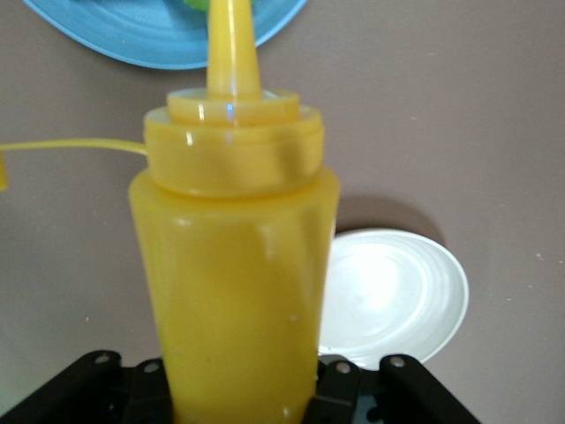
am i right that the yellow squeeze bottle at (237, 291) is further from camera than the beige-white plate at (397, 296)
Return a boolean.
false

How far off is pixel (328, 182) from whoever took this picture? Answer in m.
0.260

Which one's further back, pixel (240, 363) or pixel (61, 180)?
pixel (61, 180)

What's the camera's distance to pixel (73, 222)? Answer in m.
0.265

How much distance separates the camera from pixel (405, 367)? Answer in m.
0.100

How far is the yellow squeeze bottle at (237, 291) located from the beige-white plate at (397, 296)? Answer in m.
0.297

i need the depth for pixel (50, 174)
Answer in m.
0.244

